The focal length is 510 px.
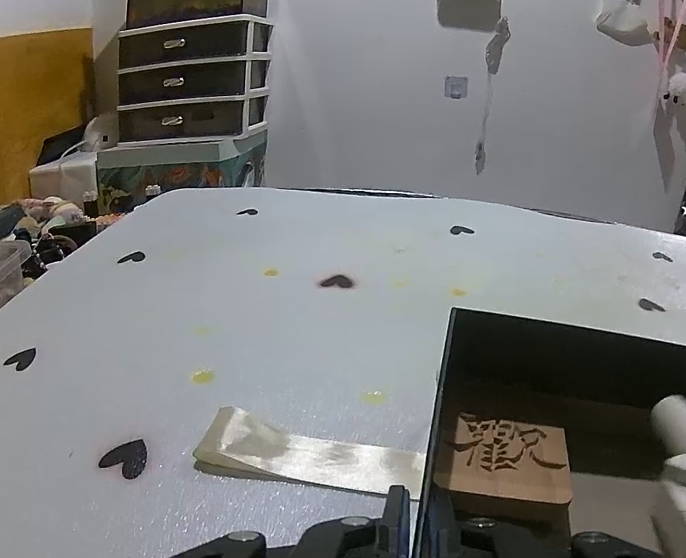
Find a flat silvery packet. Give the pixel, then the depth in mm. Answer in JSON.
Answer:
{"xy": [299, 452], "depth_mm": 250}

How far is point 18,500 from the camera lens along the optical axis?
0.210 m

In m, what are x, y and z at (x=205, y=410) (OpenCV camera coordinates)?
(-0.080, 0.072, 0.281)

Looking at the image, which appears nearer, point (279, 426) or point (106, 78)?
point (279, 426)

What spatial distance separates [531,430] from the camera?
0.759 ft

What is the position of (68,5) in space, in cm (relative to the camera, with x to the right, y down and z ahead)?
(-77.3, -78.6, 112.3)

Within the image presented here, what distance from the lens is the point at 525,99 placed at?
1174 millimetres

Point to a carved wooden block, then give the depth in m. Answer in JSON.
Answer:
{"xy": [508, 462], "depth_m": 0.211}

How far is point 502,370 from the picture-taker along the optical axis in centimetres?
25.2

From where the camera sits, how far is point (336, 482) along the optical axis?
231 millimetres

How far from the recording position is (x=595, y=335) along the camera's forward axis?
0.763 ft

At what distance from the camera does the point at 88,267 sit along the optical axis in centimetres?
47.7

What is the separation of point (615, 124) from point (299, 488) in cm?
125.8

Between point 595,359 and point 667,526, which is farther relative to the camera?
point 595,359

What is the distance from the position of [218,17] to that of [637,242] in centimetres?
93.9

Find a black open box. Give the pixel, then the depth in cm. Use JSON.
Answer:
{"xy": [614, 352], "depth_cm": 23.3}

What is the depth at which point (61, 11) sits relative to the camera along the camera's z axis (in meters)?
1.104

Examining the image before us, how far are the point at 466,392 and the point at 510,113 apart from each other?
1109 mm

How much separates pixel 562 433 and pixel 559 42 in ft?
3.843

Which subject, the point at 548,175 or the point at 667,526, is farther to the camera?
the point at 548,175
